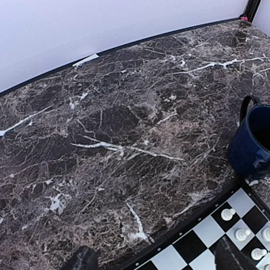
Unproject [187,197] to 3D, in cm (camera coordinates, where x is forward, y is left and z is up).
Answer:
(30.9, -7.2, -8.6)

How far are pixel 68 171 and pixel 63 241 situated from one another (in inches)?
3.87

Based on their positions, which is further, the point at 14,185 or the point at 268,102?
the point at 268,102

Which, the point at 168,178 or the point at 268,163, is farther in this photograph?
the point at 168,178

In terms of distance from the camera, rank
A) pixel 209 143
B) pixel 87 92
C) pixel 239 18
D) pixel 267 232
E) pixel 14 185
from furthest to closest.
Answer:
pixel 239 18 > pixel 87 92 > pixel 209 143 > pixel 14 185 > pixel 267 232

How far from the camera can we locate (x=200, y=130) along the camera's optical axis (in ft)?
1.223

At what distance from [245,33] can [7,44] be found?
0.605 meters

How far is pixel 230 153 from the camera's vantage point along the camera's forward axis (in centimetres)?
32.8

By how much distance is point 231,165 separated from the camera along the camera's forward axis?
333 mm

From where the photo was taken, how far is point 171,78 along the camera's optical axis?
43.9 centimetres

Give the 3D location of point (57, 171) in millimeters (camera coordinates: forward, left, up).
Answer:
(320, 112, -52)

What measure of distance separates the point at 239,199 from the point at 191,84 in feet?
0.775

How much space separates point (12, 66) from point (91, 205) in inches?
12.10

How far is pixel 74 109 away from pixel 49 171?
0.117m

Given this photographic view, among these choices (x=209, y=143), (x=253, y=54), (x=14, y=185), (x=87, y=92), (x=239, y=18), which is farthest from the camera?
(x=239, y=18)

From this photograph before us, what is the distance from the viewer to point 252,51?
52.4 cm

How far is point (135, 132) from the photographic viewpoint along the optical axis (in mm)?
364

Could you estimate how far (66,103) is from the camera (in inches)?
15.35

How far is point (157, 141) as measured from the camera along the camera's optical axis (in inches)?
14.05

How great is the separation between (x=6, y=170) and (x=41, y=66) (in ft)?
0.758

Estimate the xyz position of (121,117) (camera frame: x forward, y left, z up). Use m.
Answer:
(0.379, 0.023, 0.028)

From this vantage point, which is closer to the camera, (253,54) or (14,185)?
(14,185)

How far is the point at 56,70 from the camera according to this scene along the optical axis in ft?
1.493
